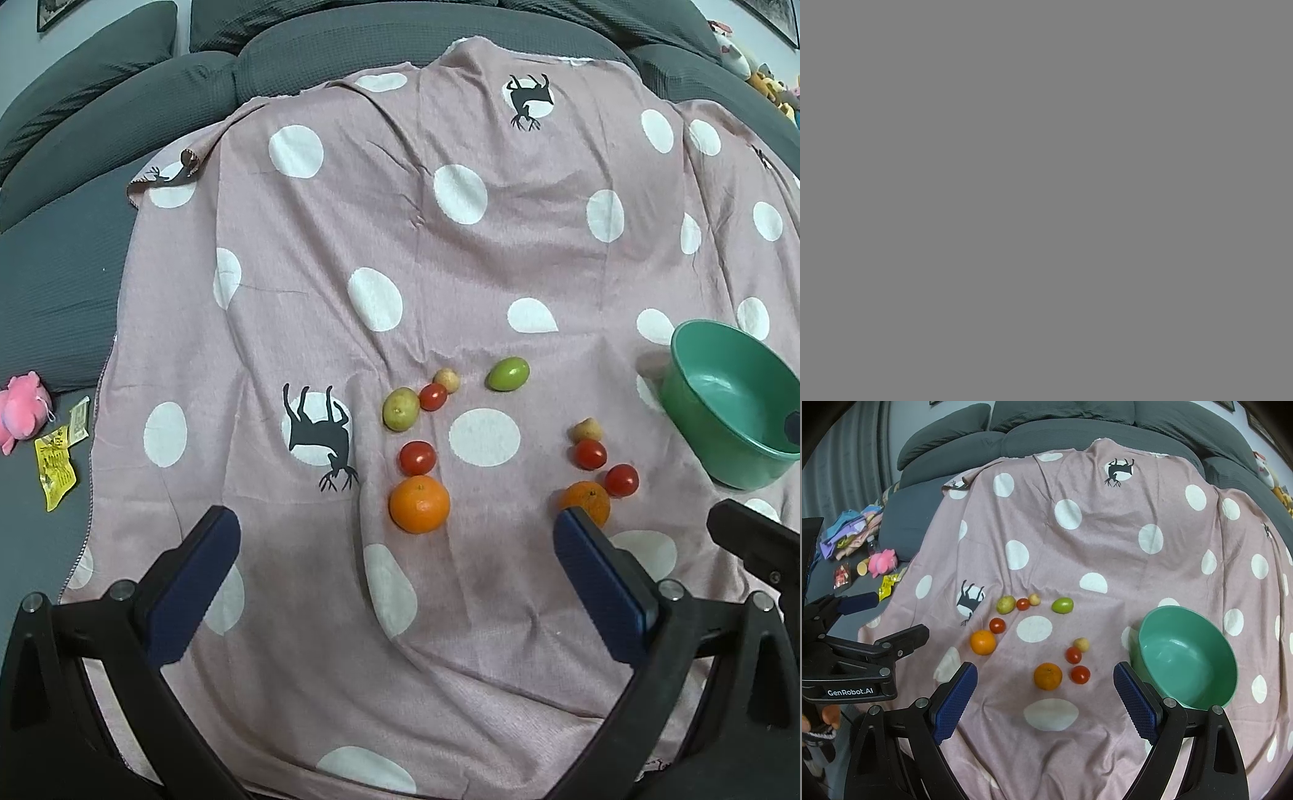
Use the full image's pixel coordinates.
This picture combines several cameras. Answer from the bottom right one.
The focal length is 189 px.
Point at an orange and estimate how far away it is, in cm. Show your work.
Location: (1048, 676)
Opposite edges: (1033, 675), (1062, 677)
Size in the image = √((1062 - 1033)² + (677 - 675)²) = 29 px
Real size ≈ 4.1 cm
Distance from the camera = focal length · real size / size in the image = 189 · 4.1 / 29 = 26.7 cm
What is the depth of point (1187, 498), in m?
0.292
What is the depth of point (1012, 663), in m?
0.302
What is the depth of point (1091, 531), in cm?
39.3
